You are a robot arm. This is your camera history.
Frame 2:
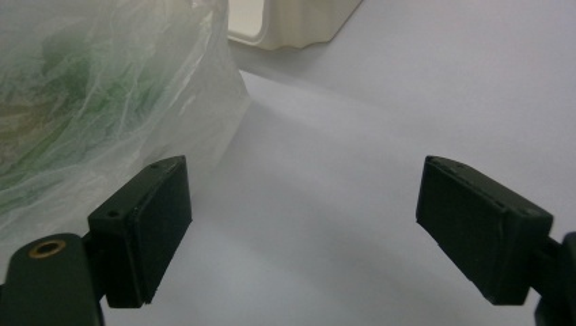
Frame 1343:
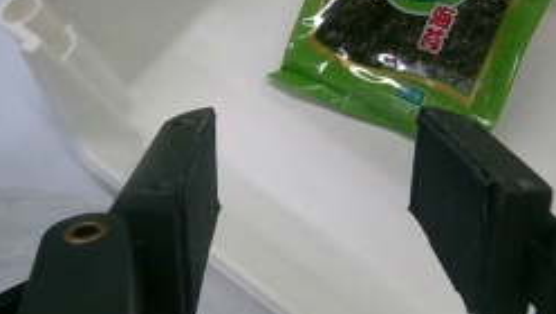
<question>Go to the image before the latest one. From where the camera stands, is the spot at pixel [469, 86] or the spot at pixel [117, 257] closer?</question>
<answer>The spot at pixel [117, 257]</answer>
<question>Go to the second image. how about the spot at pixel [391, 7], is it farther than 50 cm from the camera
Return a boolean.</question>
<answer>False</answer>
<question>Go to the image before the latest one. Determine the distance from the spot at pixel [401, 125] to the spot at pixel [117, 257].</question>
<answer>Around 15.7 cm</answer>
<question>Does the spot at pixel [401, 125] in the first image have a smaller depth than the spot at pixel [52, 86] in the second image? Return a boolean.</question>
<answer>True</answer>
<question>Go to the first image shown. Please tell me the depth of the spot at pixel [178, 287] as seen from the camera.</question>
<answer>Around 14.2 cm</answer>
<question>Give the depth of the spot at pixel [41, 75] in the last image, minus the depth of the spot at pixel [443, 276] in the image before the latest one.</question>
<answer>6.7 cm</answer>
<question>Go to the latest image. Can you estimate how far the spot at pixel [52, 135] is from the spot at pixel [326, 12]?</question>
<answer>Around 16.4 cm</answer>
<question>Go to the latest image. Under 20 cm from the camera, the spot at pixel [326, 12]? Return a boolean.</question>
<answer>False</answer>
